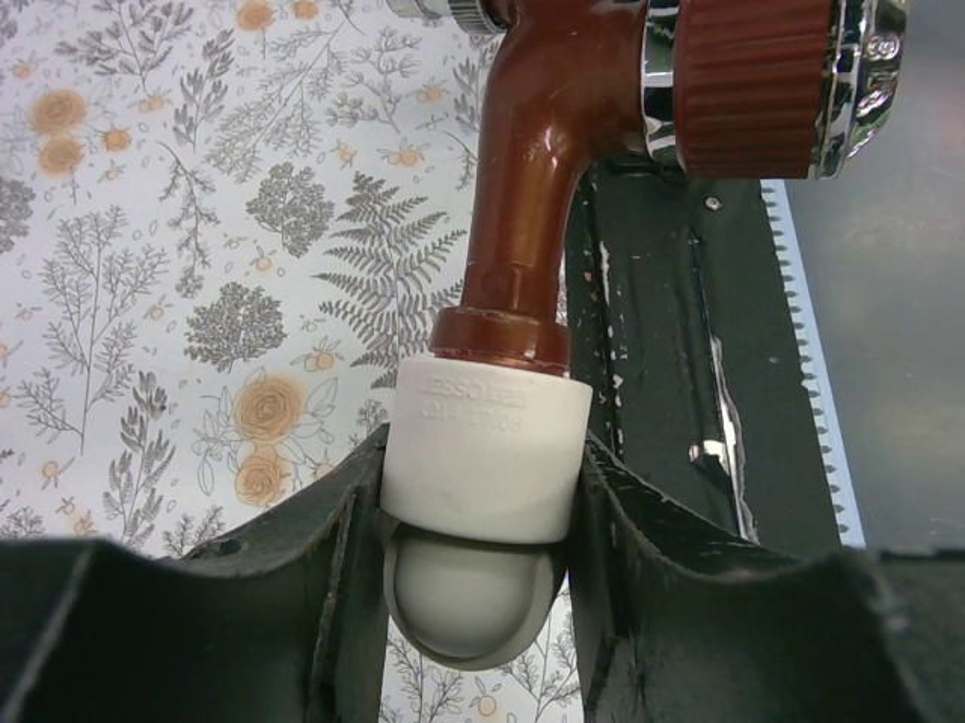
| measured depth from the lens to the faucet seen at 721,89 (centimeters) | 9.1 |
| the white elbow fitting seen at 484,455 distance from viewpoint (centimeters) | 9.7 |
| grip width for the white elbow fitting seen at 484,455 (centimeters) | 3.4 |
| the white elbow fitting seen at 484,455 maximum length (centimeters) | 5.5 |
